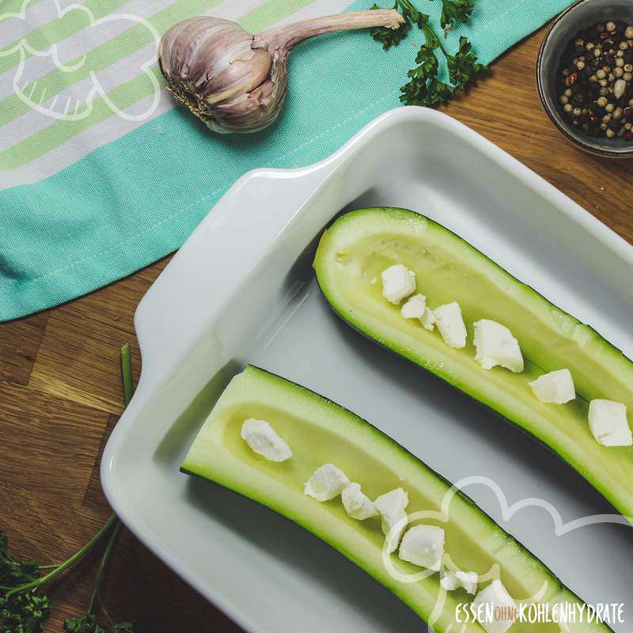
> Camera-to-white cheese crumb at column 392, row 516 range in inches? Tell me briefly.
16.7 inches or so.
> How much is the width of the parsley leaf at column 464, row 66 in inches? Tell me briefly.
I'd estimate 0.7 inches.
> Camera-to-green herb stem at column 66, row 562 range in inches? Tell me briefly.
It's roughly 17.9 inches from the lens.
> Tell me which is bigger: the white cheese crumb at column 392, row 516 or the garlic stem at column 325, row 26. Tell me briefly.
The garlic stem is physically larger.
